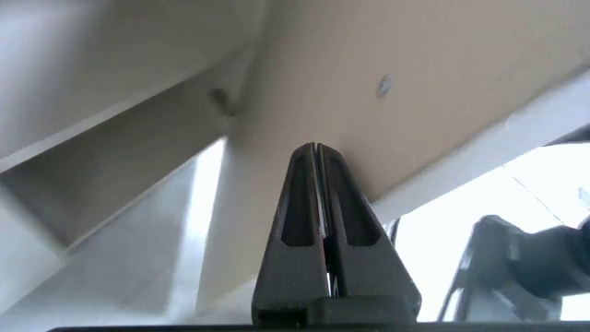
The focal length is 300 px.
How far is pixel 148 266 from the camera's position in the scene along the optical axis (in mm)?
652

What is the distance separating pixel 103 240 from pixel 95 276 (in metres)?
0.07

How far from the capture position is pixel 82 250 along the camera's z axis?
0.62m

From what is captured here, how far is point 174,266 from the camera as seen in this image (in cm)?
67.9

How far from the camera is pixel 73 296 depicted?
1.898 feet

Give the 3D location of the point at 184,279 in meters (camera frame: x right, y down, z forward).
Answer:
(-0.247, 0.246, 0.674)

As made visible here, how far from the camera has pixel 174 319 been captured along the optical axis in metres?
0.64

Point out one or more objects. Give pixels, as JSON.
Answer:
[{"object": "pale panel", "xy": [406, 101]}]

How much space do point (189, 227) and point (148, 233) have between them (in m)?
0.09

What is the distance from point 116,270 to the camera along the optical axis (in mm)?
627

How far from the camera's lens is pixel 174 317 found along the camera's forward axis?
63.8 cm

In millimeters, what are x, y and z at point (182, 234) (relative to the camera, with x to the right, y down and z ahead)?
(-266, 152, 710)

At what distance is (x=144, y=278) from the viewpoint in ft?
2.09
